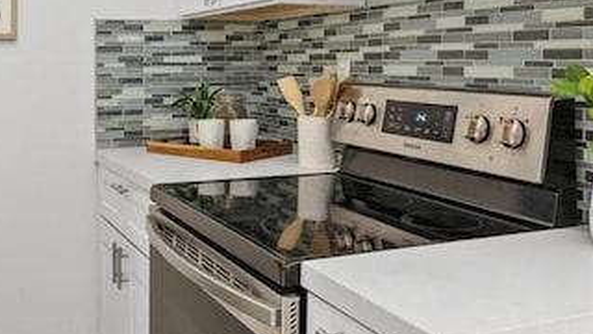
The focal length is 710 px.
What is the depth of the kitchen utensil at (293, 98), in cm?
213.9
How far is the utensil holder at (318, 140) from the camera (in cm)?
205.7
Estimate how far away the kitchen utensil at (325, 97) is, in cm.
206.2
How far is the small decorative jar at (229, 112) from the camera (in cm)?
247.3
